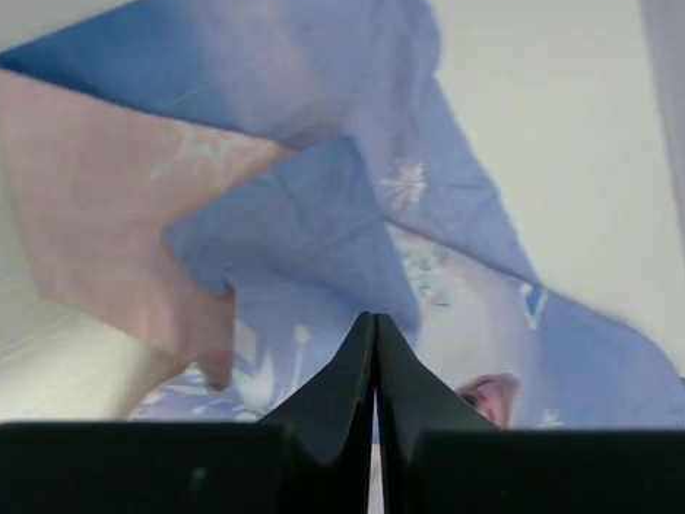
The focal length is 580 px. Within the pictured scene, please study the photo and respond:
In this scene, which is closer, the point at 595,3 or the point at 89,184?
the point at 89,184

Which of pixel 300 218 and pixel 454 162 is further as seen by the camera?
pixel 454 162

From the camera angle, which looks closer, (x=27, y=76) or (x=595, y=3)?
(x=27, y=76)

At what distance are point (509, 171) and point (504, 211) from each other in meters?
0.029

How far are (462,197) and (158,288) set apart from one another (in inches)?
8.14

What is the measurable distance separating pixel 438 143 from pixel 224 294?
0.568 ft

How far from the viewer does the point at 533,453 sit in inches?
1.31

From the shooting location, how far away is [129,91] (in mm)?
288

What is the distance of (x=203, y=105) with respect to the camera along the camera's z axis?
0.305 meters

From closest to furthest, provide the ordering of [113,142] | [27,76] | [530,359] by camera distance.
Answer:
[27,76] → [113,142] → [530,359]

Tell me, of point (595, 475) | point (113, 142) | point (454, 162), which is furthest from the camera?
point (454, 162)

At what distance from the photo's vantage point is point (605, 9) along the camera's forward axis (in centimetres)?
44.1

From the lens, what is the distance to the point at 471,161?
392mm

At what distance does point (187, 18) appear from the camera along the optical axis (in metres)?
0.297

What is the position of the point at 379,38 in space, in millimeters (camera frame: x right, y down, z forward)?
(22, -132, 345)

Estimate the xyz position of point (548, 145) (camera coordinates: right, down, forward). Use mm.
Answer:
(157, -86, 428)

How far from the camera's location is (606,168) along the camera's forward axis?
0.463m

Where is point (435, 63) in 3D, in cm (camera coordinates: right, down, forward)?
(6.0, -12.4, 36.4)

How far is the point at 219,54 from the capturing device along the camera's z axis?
0.306 m

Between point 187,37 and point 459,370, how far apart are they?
26.3cm

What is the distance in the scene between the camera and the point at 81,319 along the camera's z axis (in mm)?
290

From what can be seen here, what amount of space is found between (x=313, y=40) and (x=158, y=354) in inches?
7.61

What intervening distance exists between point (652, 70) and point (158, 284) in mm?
443
